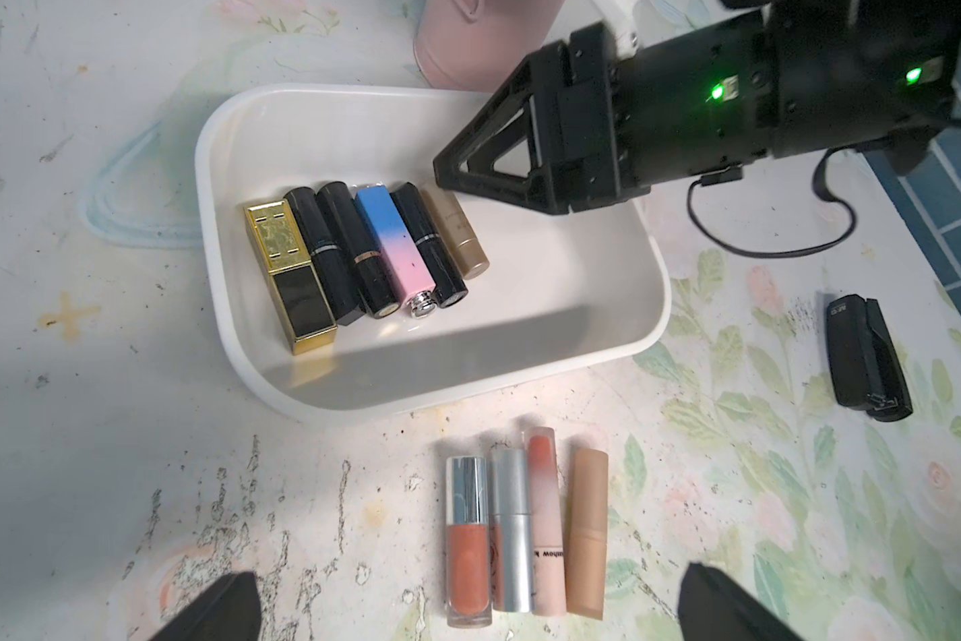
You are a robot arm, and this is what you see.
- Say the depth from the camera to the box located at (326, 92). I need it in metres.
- Approximately 0.239 metres.
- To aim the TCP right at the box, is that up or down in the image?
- Up.
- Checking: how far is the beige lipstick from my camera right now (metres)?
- Approximately 0.290 metres.
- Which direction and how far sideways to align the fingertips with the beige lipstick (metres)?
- Left 0.005 metres.
